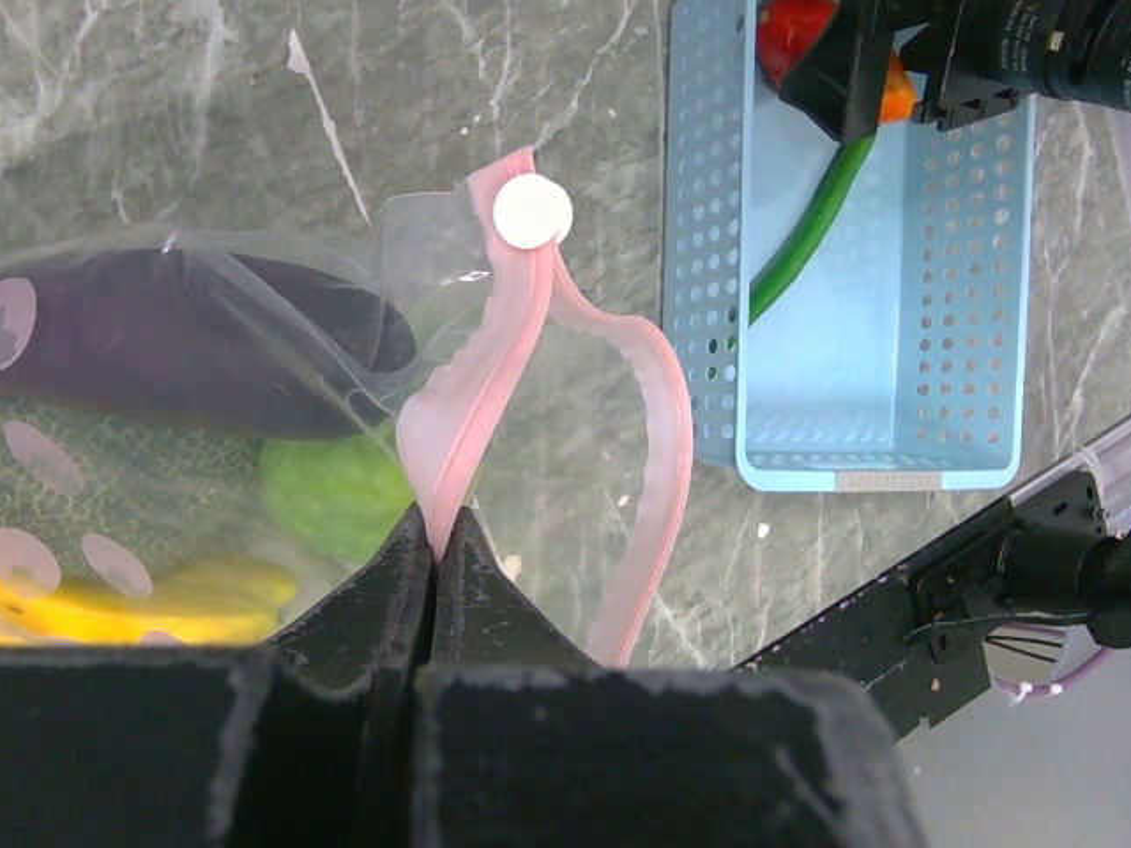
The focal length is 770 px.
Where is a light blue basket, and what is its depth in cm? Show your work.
Location: (856, 398)
Edge pixels: (665, 242), (1027, 254)
Size in pixels = √((1027 − 665)² + (254 − 242)²) = 362 px
Real size ≈ 21.8 cm
Distance from the camera = focal length × real size / size in pixels = 770 × 21.8 / 362 = 46.4 cm
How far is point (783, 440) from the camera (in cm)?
48.9
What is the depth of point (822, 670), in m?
0.507
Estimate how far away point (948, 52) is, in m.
0.347
